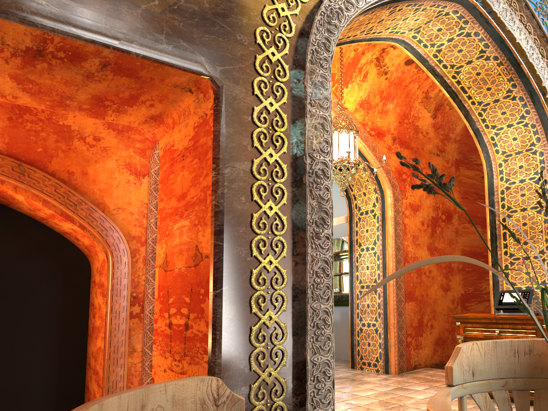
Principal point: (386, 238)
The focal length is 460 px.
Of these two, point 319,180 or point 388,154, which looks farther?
point 388,154

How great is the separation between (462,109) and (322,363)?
439 centimetres

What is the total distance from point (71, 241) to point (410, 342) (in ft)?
17.4

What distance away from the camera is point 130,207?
5269 millimetres

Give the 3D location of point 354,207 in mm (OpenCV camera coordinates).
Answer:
(-572, -579, 8728)

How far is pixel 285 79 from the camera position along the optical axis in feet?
10.0

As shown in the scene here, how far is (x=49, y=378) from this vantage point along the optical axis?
525 centimetres

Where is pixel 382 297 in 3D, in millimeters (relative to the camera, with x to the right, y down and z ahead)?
(-9, 1037, 7995)

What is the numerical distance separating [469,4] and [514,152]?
209 centimetres

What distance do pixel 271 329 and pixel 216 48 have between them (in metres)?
1.75

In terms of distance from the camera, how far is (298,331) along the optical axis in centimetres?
295

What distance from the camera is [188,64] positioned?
2.64 metres

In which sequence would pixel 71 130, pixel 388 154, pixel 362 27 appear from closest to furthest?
pixel 362 27, pixel 71 130, pixel 388 154

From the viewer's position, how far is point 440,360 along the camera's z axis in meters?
8.55

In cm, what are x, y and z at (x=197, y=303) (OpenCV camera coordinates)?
(-112, 40, 277)

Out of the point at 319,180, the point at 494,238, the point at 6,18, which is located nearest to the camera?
the point at 6,18

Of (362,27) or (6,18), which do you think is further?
(362,27)

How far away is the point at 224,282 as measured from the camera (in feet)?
8.70

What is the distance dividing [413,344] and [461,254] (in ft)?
7.27

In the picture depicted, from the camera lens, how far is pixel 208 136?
9.21 feet

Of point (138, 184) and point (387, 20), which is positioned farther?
point (138, 184)

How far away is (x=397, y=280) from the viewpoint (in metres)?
7.99

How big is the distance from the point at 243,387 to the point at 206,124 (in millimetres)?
1619
